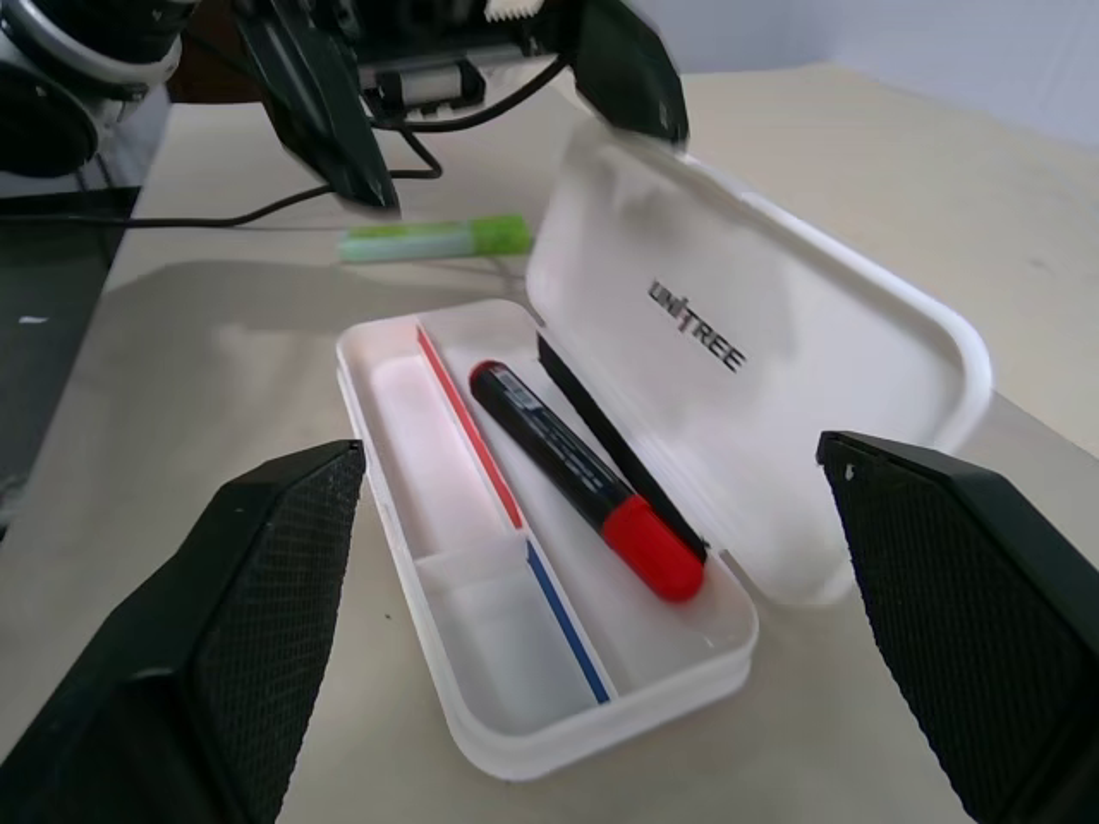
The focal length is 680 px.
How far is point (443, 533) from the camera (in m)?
0.219
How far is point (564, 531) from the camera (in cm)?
21.9
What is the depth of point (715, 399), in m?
0.209
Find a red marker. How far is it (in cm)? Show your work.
Position in the image: (584, 483)
Edge pixels: (566, 498), (603, 464)
Apparent size = sqrt((603 - 566)**2 + (498 - 464)**2) = 50 px
Actual size ~ 1.6 cm
Depth = focal length * actual size / apparent size = 680 * 1.6 / 50 = 21.8 cm
